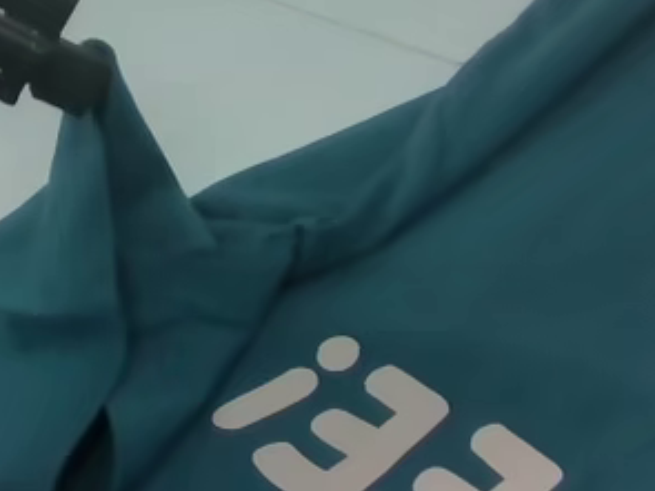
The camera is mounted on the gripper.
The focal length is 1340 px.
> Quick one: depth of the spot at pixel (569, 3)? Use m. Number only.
0.612
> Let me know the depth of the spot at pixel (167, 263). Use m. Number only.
0.452
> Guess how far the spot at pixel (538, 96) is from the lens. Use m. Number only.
0.546
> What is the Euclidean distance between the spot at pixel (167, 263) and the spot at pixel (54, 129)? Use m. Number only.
0.170
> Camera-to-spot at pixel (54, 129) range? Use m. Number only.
0.596
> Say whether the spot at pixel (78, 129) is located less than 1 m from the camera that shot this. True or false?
true
